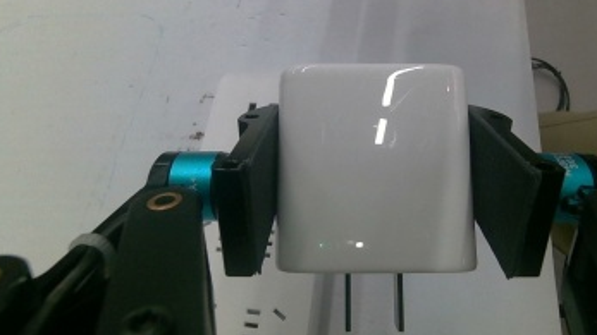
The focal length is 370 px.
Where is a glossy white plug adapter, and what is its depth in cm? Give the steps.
Pixel: (375, 217)
Opposite edges: (376, 66), (376, 272)
Apparent span = 272 - 66 = 206 px
Real span ≈ 5.1 cm
Depth = focal length × real span / apparent span = 370 × 5.1 / 206 = 9.2 cm
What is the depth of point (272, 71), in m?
0.296
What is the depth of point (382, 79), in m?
0.096
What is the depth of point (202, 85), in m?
0.300
